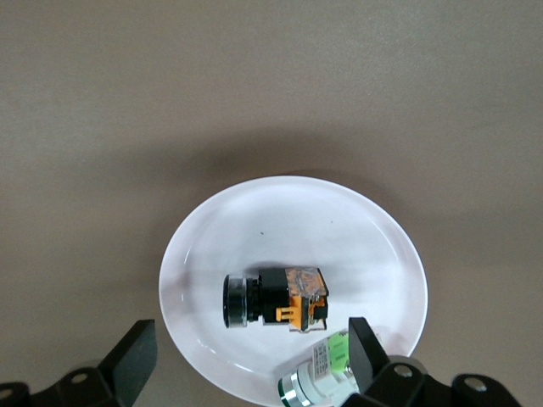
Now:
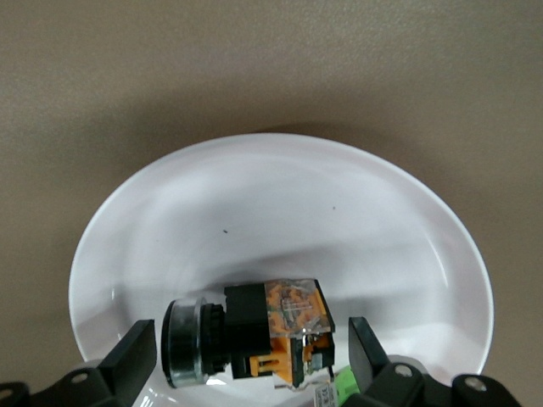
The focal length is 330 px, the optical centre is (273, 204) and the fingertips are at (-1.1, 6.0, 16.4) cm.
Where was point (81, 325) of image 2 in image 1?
[163, 290]
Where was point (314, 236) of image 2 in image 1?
[317, 238]
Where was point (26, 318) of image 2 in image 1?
[118, 286]
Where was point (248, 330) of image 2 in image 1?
[276, 292]
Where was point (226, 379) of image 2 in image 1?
[258, 326]
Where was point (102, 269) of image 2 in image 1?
[180, 253]
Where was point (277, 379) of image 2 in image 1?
[291, 326]
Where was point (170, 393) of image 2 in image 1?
[213, 344]
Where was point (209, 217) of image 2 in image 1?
[252, 224]
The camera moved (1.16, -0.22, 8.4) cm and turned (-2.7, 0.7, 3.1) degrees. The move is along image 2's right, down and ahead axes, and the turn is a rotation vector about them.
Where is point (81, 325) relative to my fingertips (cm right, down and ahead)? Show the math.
Same point in image 1: (163, 290)
Lens distortion: small
Corrected for the turn = (163, 290) rotated by (2.7, -0.7, -3.1) degrees = (164, 280)
Parallax in x = 164 − 81 = 83 px
Pixels from centre = 164 − 273 = -109 px
Depth = (focal length × move right − pixels from centre × move ahead) ÷ parallax = (330 × 1.16 − (-109) × 8.4) ÷ 83 = (382.8 − (-915.6)) ÷ 83 = 1298.4 ÷ 83 = 15.6 cm
Right of the camera ≈ -9.2 cm
Down from the camera ≈ 5.8 cm
Offset = (right, down, depth) − fingertips = (-9.2, 5.8, 15.6) − (-1.1, 6.0, 16.4) = (-8.1, -0.2, -0.8) cm
Is that point where the fingertips would close? no
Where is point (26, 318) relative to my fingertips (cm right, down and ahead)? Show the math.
Same point in image 1: (118, 286)
Lens distortion: small
Corrected for the turn = (118, 286) rotated by (2.7, -0.7, -3.1) degrees = (119, 278)
Parallax in x = 119 − 26 = 93 px
Pixels from centre = 119 − 273 = -154 px
Depth = (focal length × move right − pixels from centre × move ahead) ÷ parallax = (330 × 1.16 − (-154) × 8.4) ÷ 93 = (382.8 − (-1293.6)) ÷ 93 = 1676.4 ÷ 93 = 18.0 cm
Right of the camera ≈ -13.7 cm
Down from the camera ≈ 6.3 cm
Offset = (right, down, depth) − fingertips = (-13.7, 6.3, 18.0) − (-1.1, 6.0, 16.4) = (-12.6, 0.3, 1.6) cm
Is that point where the fingertips would close? no
